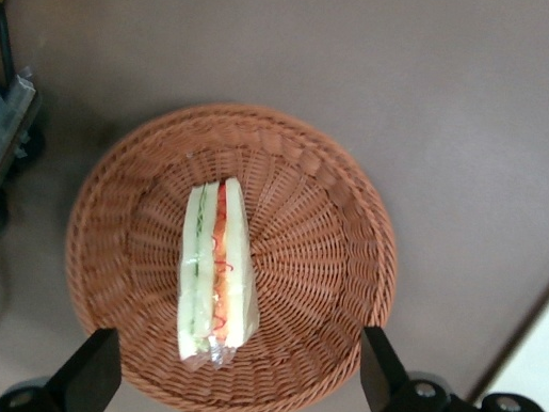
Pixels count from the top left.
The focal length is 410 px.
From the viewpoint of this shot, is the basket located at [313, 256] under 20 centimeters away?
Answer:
no
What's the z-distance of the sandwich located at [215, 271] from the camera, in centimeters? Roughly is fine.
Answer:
33 centimeters
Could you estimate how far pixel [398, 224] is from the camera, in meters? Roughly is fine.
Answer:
0.41 meters
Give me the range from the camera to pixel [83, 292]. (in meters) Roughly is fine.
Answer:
0.38 meters
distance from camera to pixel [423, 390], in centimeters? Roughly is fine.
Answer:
10 centimeters
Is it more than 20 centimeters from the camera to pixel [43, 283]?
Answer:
yes
